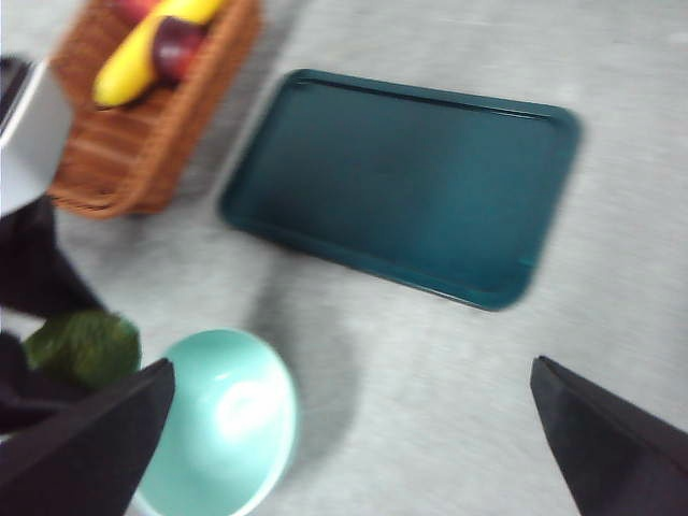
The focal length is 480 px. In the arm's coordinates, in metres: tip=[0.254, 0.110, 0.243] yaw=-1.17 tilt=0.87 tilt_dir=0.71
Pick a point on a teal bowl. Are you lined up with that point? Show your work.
Teal bowl: pixel (223, 454)
Where the gripper would land if lowered vertically: (468, 444)
Gap right in the picture ≈ -0.171 m
Gap up in the picture ≈ -0.005 m
Picture right, in the arm's axes = (cos(yaw), sin(yaw)) = (cos(-1.17), sin(-1.17)) = (0.390, -0.921)
Picture up, in the arm's axes = (-sin(yaw), cos(yaw)) = (0.921, 0.390)
Move = gap right × picture right + gap up × picture up = -0.171 × (0.390, -0.921) + (-0.005) × (0.921, 0.390) = (-0.071, 0.156) m
Goal = tip + move = (0.254, 0.110) + (-0.071, 0.156) = (0.183, 0.266) m
Length of the move = √((-0.071)² + 0.156²) = 0.171 m
Lined up (within 0.02 m)? 0.171 ≥ 0.02, so no
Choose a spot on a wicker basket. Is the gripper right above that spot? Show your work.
Wicker basket: pixel (125, 156)
Where the gripper would land if lowered vertically: (468, 444)
Gap right in the picture ≈ -0.303 m
Gap up in the picture ≈ 0.267 m
Picture right, in the arm's axes = (cos(yaw), sin(yaw)) = (cos(-1.17), sin(-1.17)) = (0.390, -0.921)
Picture up, in the arm's axes = (-sin(yaw), cos(yaw)) = (0.921, 0.390)
Move = gap right × picture right + gap up × picture up = -0.303 × (0.390, -0.921) + 0.267 × (0.921, 0.390) = (0.128, 0.383) m
Goal = tip + move = (0.254, 0.110) + (0.128, 0.383) = (0.382, 0.493) m
Length of the move = √(0.128² + 0.383²) = 0.404 m
Lined up (within 0.02 m)? 0.404 ≥ 0.02, so no
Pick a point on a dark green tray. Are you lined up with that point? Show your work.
Dark green tray: pixel (424, 188)
Where the gripper would land if lowered vertically: (468, 444)
Gap right in the picture ≈ -0.013 m
Gap up in the picture ≈ 0.186 m
Picture right, in the arm's axes = (cos(yaw), sin(yaw)) = (cos(-1.17), sin(-1.17)) = (0.390, -0.921)
Picture up, in the arm's axes = (-sin(yaw), cos(yaw)) = (0.921, 0.390)
Move = gap right × picture right + gap up × picture up = -0.013 × (0.390, -0.921) + 0.186 × (0.921, 0.390) = (0.166, 0.085) m
Goal = tip + move = (0.254, 0.110) + (0.166, 0.085) = (0.420, 0.195) m
Length of the move = √(0.166² + 0.085²) = 0.186 m
Lined up (within 0.02 m)? 0.186 ≥ 0.02, so no
